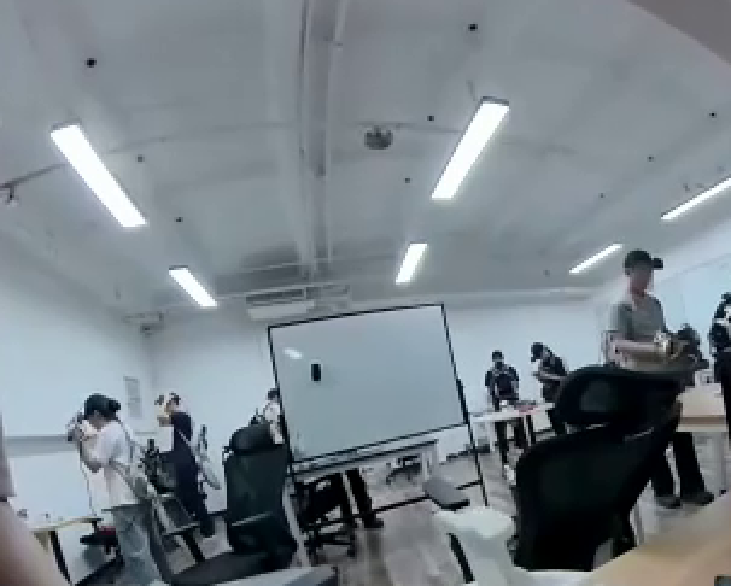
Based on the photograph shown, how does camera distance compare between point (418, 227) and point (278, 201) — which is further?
point (418, 227)

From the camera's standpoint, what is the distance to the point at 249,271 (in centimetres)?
581.1

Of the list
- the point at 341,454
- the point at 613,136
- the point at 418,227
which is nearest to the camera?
the point at 341,454

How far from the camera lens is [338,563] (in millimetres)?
2369

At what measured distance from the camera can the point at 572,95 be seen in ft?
10.660

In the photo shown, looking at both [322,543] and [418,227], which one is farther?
[418,227]

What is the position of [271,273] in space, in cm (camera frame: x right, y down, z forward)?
(-139.5, -30.4, 591.1)

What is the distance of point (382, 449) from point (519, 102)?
11.309 feet

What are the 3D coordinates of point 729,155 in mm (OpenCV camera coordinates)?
(4552, -2359, 3440)

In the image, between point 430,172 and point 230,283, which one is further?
point 230,283

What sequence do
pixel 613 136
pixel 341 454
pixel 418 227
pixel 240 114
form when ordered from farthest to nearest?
pixel 418 227
pixel 613 136
pixel 240 114
pixel 341 454

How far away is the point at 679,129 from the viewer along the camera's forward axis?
3.378 m

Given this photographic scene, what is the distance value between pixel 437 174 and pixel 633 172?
2.790m

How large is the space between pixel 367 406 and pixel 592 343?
475.8cm

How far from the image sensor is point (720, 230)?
385.7cm

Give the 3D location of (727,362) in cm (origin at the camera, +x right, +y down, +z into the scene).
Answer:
(66.4, 8.8, 45.4)

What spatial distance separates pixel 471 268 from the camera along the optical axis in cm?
609.4

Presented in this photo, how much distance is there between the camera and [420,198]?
16.196ft

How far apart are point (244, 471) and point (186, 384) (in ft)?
12.978

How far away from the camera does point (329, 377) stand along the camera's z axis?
2506 mm

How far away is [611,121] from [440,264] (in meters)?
3.359

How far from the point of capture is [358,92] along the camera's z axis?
327.9 cm

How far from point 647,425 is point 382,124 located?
267.4 cm
